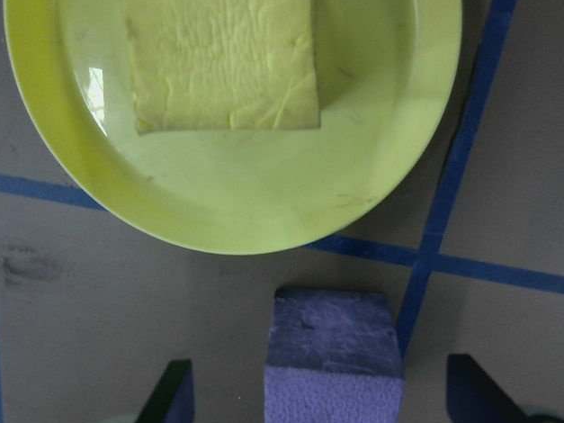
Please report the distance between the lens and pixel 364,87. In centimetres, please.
18.2
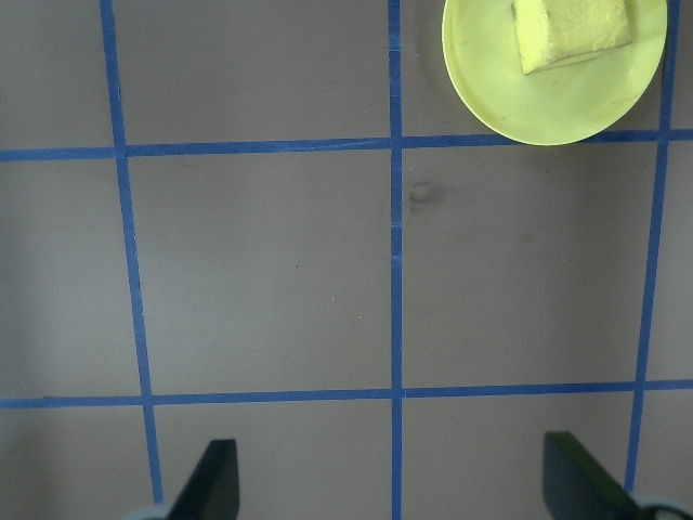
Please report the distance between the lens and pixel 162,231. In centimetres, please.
45.6
